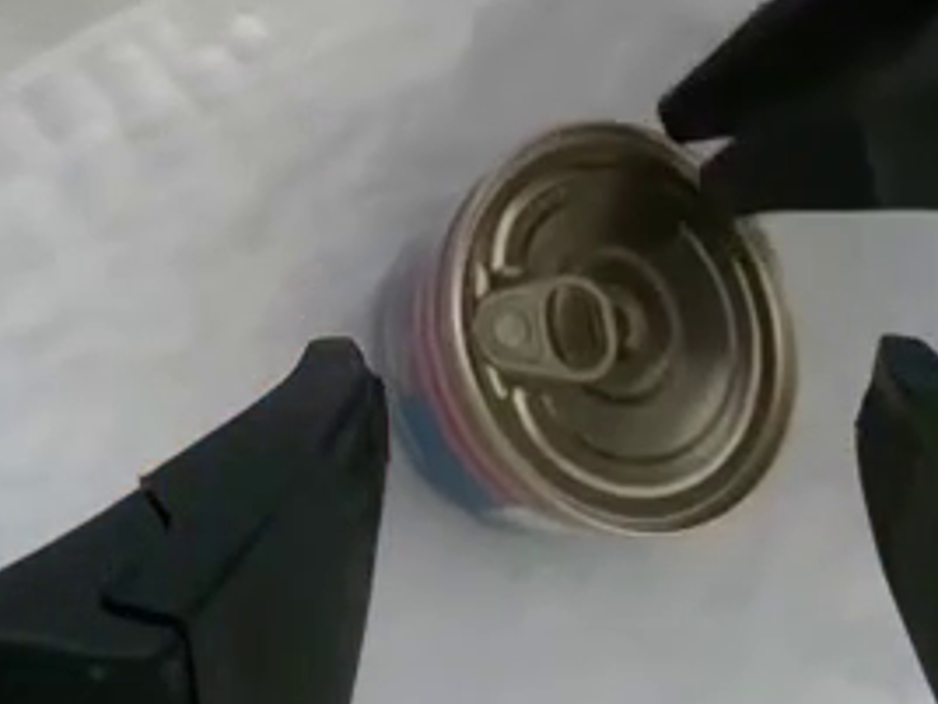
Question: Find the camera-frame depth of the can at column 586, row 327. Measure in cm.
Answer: Approximately 22.8 cm

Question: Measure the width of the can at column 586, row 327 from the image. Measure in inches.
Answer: Approximately 3.2 in

